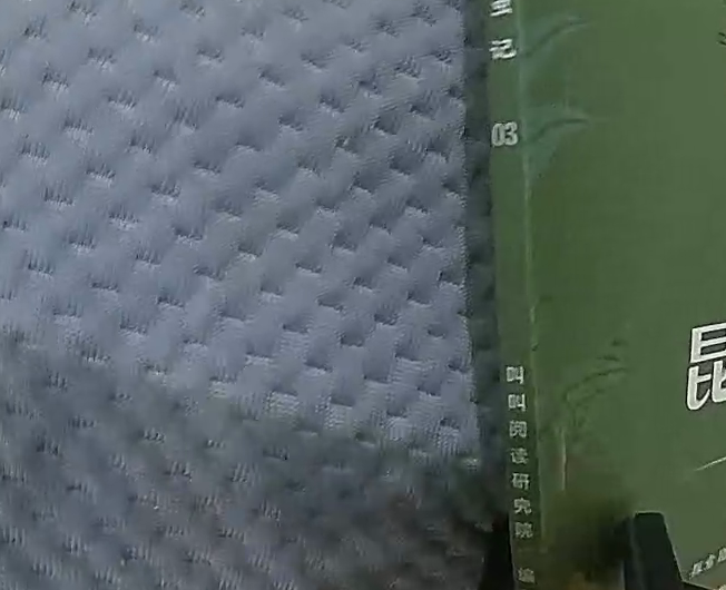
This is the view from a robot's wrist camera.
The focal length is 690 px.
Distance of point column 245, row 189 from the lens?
8.5 centimetres
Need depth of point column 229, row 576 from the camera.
9.0 centimetres
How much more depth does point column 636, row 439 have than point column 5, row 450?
3.4 centimetres
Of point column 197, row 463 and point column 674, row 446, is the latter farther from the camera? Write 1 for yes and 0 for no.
1
